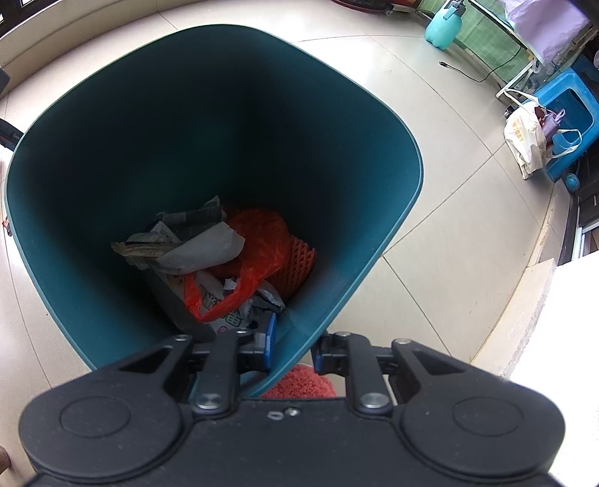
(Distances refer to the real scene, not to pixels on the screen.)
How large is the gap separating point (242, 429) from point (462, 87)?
1.14m

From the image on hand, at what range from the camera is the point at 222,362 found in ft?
0.24

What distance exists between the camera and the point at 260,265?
0.993ft

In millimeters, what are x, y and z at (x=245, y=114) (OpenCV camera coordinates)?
(-52, -146, 259)

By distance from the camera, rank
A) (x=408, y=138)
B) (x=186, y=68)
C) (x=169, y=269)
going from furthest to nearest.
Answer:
(x=169, y=269) → (x=186, y=68) → (x=408, y=138)

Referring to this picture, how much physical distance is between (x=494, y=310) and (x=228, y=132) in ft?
1.96

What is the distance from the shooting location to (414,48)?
2.460 feet

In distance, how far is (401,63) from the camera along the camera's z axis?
26.85 inches

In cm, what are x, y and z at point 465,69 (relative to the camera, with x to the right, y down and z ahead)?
(73.4, -79.3, 80.5)

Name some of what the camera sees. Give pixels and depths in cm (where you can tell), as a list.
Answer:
- teal trash bin (393,209)
- blue plastic stool (572,109)
- red plastic bag (258,239): 32.1 cm
- turquoise spray bottle (443,24)
- orange foam net (297,262)
- cream tote bag (524,138)

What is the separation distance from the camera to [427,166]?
1.786 feet

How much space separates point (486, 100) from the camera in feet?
2.49

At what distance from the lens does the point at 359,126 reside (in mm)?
186

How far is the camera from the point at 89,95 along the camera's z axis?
0.14 meters

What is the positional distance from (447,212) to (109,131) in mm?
592

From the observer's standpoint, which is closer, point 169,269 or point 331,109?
point 331,109

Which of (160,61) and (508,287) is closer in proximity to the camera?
(160,61)

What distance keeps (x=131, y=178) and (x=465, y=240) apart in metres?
0.60
